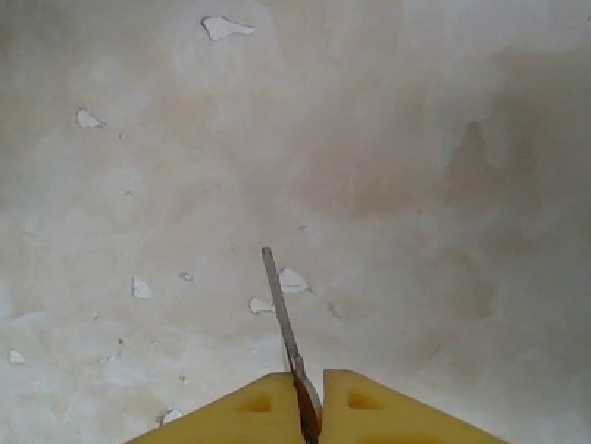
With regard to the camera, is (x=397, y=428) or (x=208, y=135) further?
(x=208, y=135)

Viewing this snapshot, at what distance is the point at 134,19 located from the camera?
6.64 inches

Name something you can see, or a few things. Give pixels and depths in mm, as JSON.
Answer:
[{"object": "key", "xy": [285, 321], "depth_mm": 151}]

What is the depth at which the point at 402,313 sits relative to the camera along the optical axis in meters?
0.14

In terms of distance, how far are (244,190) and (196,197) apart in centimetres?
1.5

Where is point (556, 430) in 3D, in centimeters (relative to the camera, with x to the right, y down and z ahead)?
(5.8, 4.6, 12.9)

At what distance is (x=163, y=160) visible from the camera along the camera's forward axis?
16.6 centimetres

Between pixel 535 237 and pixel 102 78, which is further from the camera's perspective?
pixel 102 78

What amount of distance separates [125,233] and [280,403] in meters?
0.10

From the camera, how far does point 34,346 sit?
18.6cm

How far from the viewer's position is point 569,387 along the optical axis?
0.419ft

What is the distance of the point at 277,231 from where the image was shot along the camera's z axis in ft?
0.50

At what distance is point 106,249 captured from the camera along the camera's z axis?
0.17m

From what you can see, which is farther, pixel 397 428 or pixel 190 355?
pixel 190 355

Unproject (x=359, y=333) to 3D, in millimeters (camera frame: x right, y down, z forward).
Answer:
(16, 27, 146)

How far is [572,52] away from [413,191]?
47 mm

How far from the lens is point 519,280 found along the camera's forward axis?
131 millimetres
